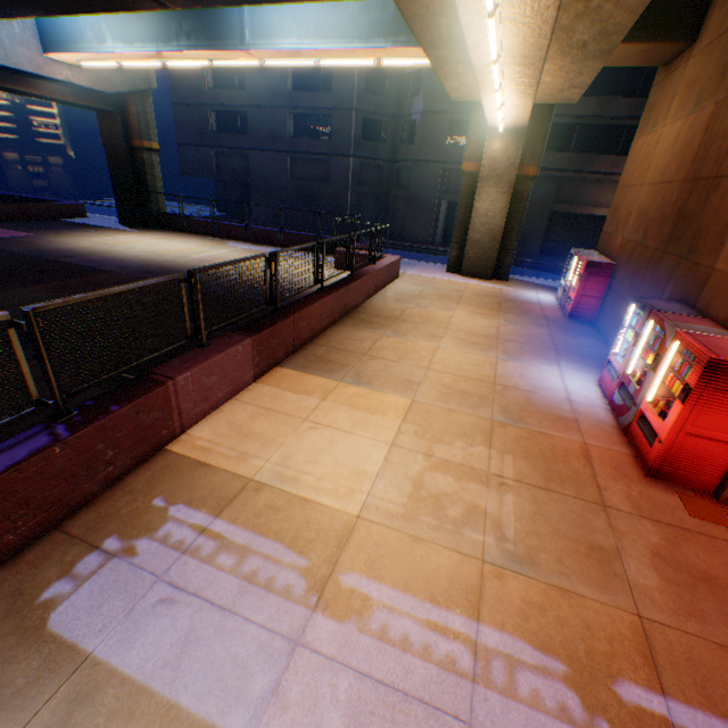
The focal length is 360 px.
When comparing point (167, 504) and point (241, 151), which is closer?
point (167, 504)

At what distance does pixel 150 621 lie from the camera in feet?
10.6

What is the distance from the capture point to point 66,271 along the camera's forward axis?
517 inches

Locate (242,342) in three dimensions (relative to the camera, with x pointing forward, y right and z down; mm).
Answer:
(6508, -2166, -376)

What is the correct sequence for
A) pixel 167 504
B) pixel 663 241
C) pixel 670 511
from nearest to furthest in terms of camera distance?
pixel 167 504 → pixel 670 511 → pixel 663 241

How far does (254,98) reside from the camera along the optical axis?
2886 cm

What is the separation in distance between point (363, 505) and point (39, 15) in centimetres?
1796

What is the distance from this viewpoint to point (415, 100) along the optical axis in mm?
26031

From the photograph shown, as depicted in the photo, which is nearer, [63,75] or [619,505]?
[619,505]

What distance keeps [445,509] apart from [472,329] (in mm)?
7361

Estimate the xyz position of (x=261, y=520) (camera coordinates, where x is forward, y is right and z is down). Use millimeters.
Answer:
(4285, -1212, 1841)

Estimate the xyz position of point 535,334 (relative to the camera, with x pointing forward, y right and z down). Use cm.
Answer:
(1104, 519, -88)

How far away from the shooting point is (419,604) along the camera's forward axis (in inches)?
140

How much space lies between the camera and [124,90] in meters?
19.5

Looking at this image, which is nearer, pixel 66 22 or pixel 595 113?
pixel 66 22

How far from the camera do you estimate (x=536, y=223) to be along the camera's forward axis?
85.1 ft

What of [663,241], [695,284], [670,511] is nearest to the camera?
[670,511]

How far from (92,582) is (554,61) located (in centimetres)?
1348

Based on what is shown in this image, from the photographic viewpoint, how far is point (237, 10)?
12.8 m

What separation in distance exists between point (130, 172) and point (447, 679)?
92.6 feet

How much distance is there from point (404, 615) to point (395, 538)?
33.2 inches

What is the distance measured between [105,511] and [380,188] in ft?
102

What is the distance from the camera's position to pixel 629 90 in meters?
22.0
